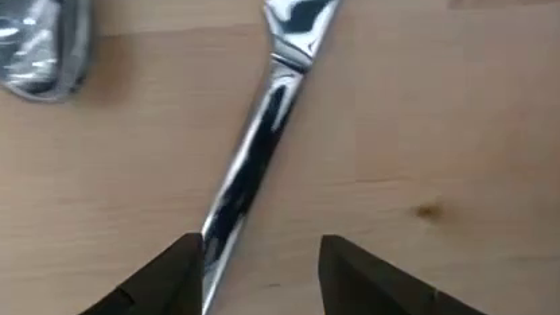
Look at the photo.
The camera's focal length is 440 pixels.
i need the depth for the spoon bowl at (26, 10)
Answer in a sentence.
The camera is 4.2 inches from the spoon bowl at (26, 10).
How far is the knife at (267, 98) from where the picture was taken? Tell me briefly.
Looks like 5.1 inches.
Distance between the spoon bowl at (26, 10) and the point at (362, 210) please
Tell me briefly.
About 4.2 inches.
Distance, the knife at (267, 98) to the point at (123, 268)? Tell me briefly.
Around 2.7 inches, point to point.
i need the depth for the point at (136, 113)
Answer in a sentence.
The point at (136, 113) sits about 5.0 inches away.
